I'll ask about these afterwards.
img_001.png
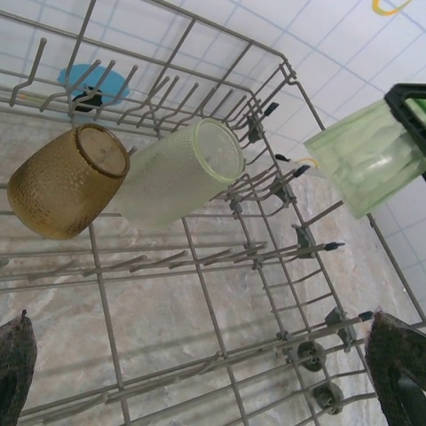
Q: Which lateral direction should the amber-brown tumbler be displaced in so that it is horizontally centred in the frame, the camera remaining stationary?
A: right
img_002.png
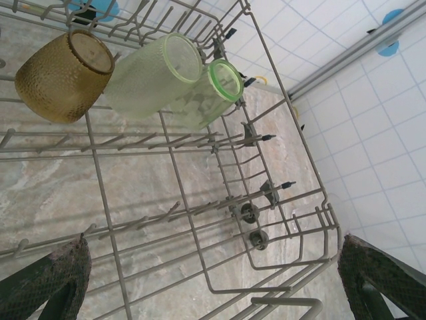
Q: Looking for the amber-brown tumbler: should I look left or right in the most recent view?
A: left
